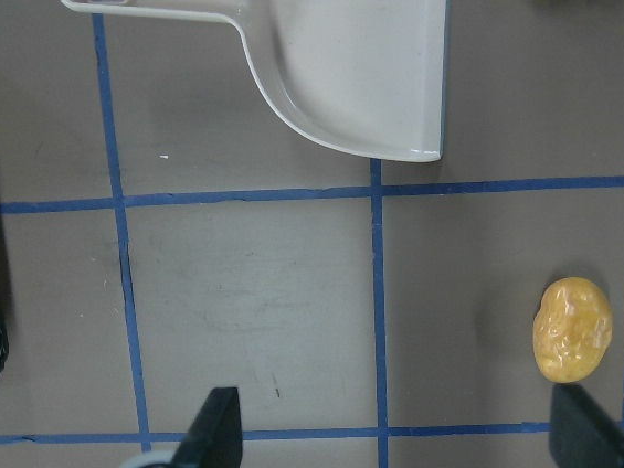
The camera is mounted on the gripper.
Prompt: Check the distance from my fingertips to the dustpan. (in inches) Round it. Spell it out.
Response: Fourteen inches

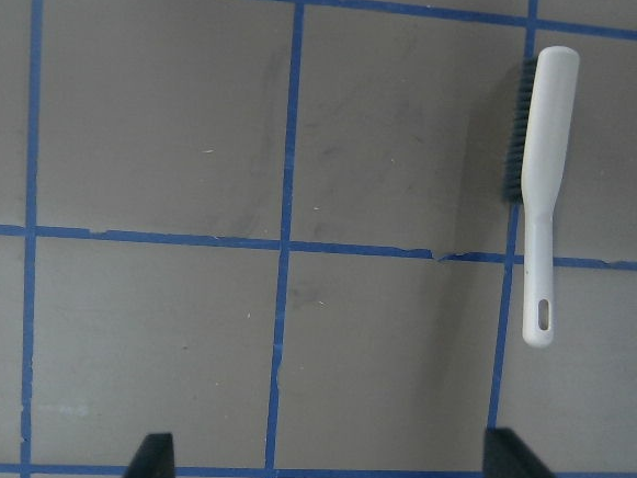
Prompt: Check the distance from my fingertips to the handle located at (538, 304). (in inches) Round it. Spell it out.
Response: Fifteen inches

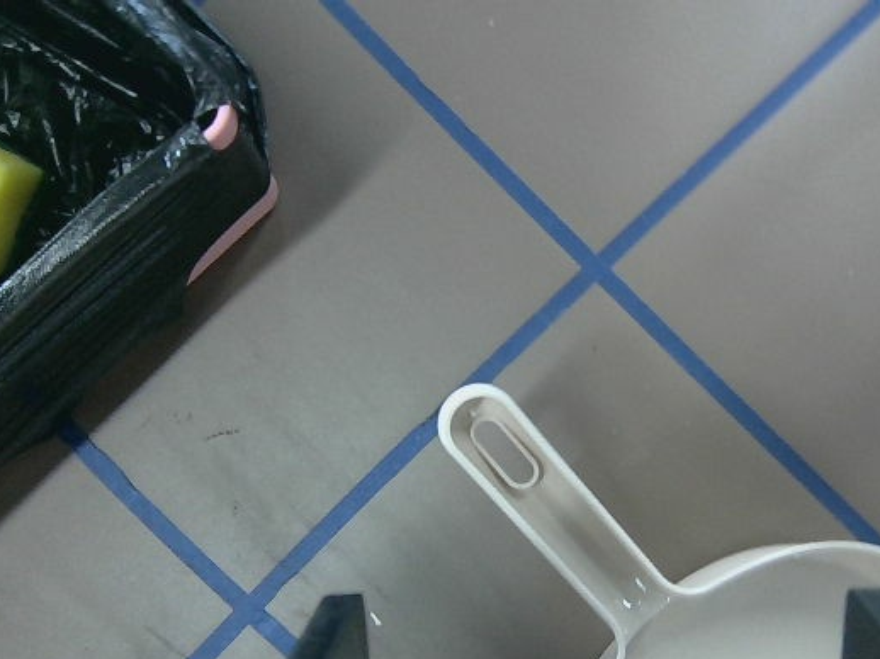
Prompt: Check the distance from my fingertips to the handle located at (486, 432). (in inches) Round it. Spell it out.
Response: Nine inches

